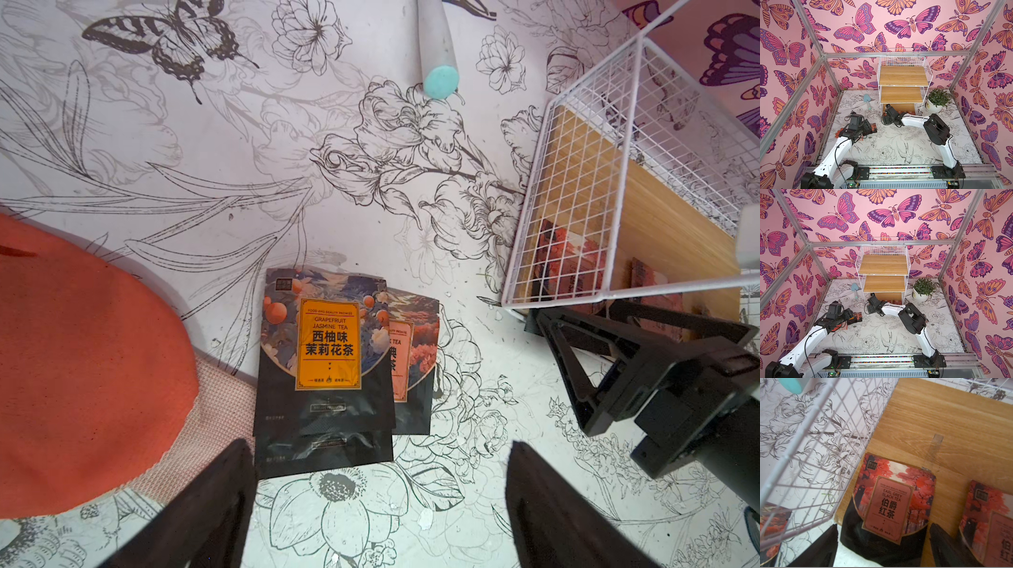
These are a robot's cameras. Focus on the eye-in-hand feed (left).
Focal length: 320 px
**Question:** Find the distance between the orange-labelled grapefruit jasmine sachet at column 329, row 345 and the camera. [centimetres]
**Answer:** 18.9 cm

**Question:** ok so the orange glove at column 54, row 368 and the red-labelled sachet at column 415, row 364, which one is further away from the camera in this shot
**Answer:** the red-labelled sachet

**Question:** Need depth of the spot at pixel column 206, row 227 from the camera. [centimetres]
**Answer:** 19.1 cm

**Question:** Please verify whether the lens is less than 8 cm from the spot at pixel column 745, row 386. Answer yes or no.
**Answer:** no

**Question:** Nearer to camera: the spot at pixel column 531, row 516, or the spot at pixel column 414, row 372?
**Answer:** the spot at pixel column 531, row 516

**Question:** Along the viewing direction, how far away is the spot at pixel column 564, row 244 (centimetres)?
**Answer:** 25.9 cm

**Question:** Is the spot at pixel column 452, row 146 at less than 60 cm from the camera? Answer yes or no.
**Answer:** yes

